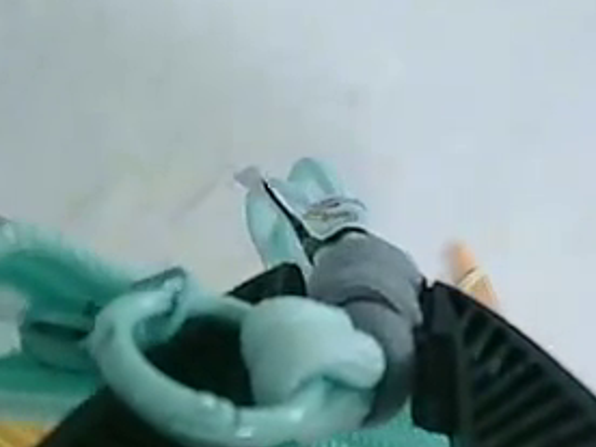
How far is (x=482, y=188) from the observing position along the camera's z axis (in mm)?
349

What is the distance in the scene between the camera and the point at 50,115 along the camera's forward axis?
1.069 feet

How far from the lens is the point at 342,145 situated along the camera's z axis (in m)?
0.342

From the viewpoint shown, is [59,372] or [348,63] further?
[348,63]

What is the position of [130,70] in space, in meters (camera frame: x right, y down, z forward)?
(-0.057, -0.052, 0.335)

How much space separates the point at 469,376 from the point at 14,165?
0.234 m

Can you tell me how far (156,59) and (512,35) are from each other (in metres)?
0.136

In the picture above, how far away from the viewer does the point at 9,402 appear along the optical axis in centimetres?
12.8

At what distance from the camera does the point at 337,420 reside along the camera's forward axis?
0.120m

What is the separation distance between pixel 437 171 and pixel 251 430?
25.1 centimetres

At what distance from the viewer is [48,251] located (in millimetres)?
124

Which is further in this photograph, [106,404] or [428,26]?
[428,26]

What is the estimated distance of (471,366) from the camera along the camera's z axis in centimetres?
11.8

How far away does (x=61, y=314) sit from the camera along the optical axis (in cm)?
12.8

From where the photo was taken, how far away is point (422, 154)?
1.139ft

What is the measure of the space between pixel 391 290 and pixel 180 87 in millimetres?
214

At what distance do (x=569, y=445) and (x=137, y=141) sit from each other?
0.247 meters

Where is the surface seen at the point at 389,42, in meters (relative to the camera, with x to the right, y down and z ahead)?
(0.034, -0.067, 0.357)

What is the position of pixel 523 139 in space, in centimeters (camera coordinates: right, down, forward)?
(8.4, -3.1, 35.7)

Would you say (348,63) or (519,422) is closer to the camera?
(519,422)
